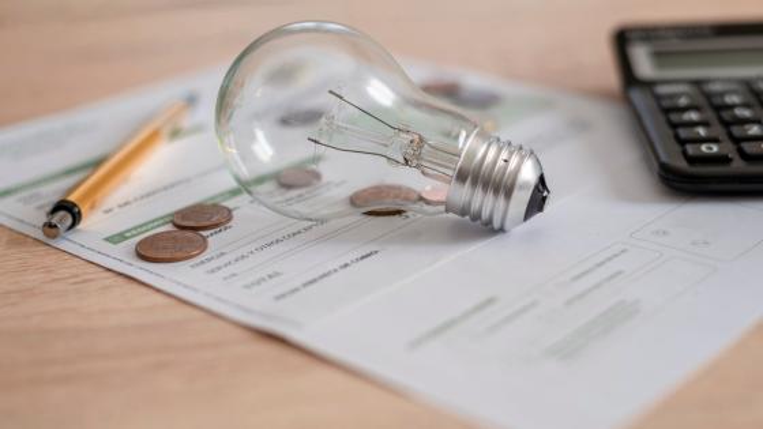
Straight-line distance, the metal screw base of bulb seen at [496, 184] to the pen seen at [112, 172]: five inches.
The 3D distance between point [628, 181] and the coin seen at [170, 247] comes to six inches.
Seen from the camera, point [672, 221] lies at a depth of eighteen inches.
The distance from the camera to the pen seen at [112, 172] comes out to nineteen inches.
